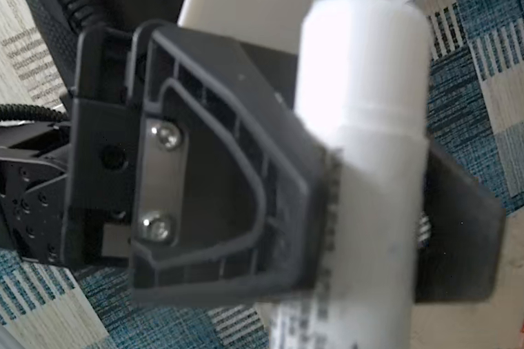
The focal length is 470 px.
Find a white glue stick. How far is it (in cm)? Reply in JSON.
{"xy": [340, 336], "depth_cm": 7.4}
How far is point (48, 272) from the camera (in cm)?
66.6
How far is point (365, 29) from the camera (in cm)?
7.2
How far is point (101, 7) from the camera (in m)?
0.183
